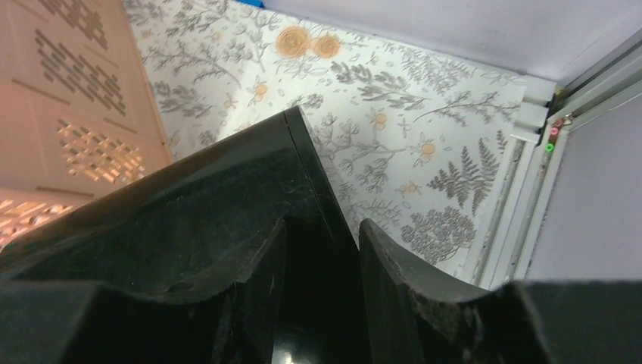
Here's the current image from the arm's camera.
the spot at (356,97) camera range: 350 millimetres
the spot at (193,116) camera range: 379 millimetres
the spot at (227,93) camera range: 376 millimetres
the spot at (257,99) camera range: 368 millimetres
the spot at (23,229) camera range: 243 millimetres
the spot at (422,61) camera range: 346 millimetres
